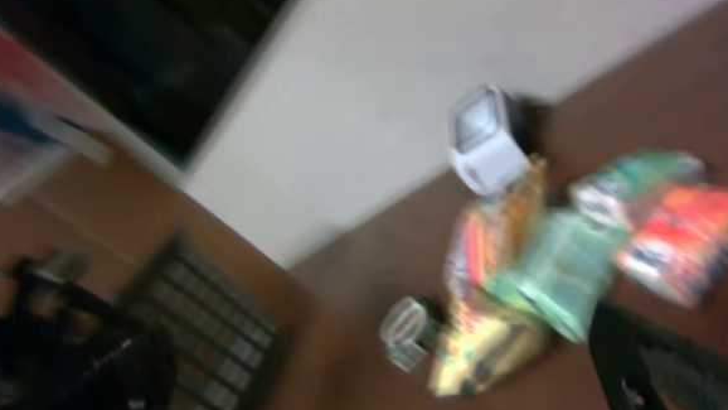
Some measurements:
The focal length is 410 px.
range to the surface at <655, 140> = 36.7 centimeters
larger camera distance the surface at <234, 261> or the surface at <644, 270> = the surface at <234, 261>
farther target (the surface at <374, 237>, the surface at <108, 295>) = the surface at <108, 295>
